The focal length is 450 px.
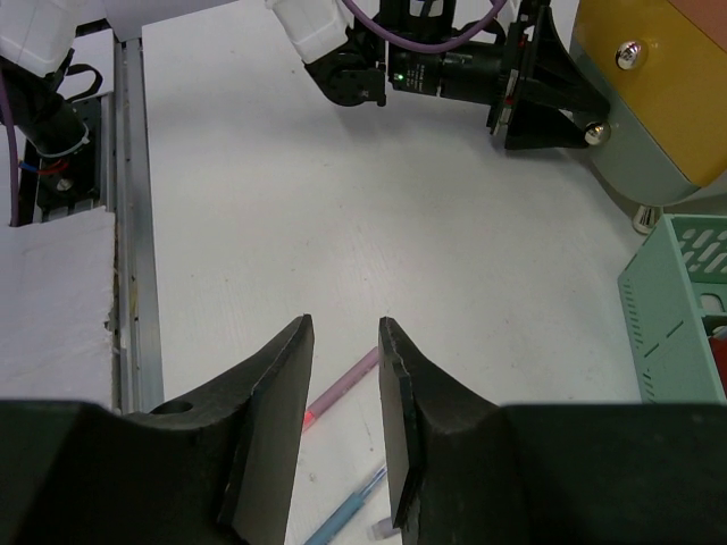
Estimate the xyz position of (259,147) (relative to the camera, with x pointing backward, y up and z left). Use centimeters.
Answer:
(-53.6, 16.0, 12.6)

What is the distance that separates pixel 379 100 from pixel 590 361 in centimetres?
31.2

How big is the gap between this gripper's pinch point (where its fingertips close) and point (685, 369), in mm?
255

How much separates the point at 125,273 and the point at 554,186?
457mm

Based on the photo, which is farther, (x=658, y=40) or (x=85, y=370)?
(x=85, y=370)

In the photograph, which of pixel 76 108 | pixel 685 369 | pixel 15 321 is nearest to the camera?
pixel 685 369

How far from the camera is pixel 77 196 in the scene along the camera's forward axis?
1.689 ft

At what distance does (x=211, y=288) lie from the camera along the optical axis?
430 mm

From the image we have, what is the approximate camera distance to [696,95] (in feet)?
1.019

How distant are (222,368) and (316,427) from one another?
0.100 m

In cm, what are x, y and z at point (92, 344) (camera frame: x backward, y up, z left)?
(-40.6, -6.0, 25.0)

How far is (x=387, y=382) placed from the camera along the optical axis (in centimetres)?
11.6

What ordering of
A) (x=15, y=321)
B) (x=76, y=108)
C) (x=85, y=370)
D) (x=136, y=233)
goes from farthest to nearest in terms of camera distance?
(x=76, y=108) > (x=136, y=233) > (x=15, y=321) > (x=85, y=370)

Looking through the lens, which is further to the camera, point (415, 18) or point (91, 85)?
point (91, 85)

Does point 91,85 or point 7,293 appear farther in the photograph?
point 91,85

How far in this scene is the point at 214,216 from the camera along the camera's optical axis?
483 mm

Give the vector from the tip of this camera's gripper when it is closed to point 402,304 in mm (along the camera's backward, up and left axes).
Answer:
(-251, -6, -41)

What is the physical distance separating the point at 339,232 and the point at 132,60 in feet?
1.696

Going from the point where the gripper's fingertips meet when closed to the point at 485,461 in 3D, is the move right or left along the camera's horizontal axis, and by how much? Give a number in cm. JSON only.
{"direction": "right", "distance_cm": 1.7}

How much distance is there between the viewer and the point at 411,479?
0.070m

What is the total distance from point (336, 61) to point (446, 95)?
0.116 meters

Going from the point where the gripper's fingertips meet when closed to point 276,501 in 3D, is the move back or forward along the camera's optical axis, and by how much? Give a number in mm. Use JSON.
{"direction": "back", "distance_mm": 53}

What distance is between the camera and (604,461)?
31mm

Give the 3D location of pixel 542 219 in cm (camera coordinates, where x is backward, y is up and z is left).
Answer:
(-43.6, 5.9, -17.6)

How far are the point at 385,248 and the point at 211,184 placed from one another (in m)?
0.224

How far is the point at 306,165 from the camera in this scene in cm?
51.0

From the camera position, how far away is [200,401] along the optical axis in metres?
0.079
